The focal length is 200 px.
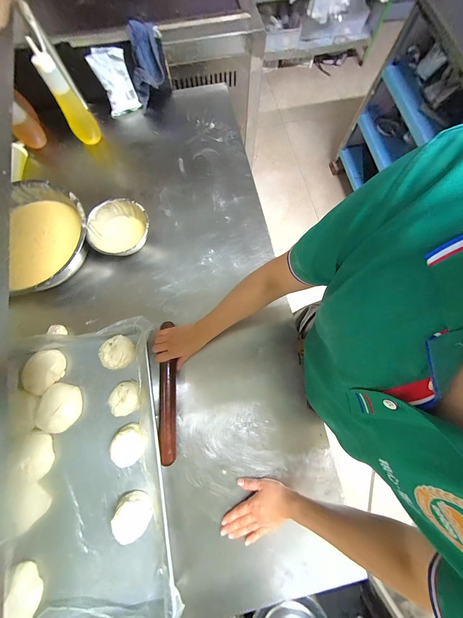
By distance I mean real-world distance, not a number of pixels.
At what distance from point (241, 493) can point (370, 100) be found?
1.94m

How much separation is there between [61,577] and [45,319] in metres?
0.58

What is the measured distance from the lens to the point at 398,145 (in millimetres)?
1254

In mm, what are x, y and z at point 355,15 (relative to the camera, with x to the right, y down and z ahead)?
(935, -2222, 1544)

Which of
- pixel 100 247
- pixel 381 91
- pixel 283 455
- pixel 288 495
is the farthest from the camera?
pixel 381 91

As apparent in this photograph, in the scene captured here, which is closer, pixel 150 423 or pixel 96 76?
pixel 150 423

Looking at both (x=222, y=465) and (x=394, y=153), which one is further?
(x=394, y=153)

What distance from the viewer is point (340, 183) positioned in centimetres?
171.0

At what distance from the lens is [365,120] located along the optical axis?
122.7 cm

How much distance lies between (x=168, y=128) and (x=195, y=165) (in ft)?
0.69

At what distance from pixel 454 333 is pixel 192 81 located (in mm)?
1174

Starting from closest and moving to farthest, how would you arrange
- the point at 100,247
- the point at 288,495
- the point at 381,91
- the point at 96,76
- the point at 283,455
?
the point at 288,495
the point at 283,455
the point at 100,247
the point at 96,76
the point at 381,91

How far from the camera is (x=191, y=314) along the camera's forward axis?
55.6 centimetres

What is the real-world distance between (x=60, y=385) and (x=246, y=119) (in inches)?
51.38

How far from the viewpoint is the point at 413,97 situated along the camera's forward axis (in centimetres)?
102.3

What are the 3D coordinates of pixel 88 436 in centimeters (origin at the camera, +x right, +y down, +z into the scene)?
(-34.2, 30.5, 48.7)

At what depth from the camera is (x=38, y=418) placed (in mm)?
486

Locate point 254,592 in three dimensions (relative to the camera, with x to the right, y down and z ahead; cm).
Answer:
(5.4, 65.6, 47.4)

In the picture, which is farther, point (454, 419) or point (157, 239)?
point (157, 239)

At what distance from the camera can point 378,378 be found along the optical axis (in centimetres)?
20.1

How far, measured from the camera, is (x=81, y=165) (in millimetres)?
764

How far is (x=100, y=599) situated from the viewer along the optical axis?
422 millimetres

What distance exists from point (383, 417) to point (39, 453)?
0.69 metres
